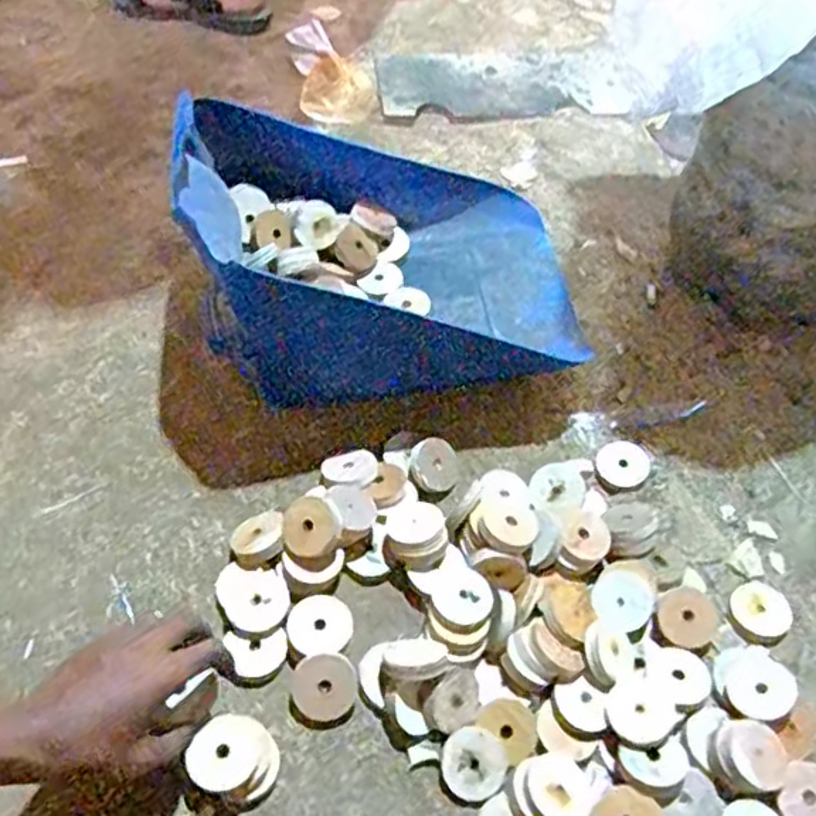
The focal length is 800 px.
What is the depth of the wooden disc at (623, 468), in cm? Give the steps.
Opposite edges: (594, 465), (651, 465)
True span: about 5.8 cm
Span in pixels = 651 - 594 = 57 px
Distance = focal length * true span / span in pixels = 800 * 5.8 / 57 = 81.4 cm
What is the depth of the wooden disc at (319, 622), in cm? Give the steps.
Opposite edges: (285, 626), (353, 626)
True span: about 5.6 cm
Span in pixels = 353 - 285 = 68 px
Distance = focal length * true span / span in pixels = 800 * 5.6 / 68 = 65.9 cm
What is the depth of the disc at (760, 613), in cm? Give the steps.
Opposite edges: (728, 613), (793, 613)
True span: about 5.7 cm
Span in pixels = 793 - 728 = 65 px
Distance = focal length * true span / span in pixels = 800 * 5.7 / 65 = 70.2 cm
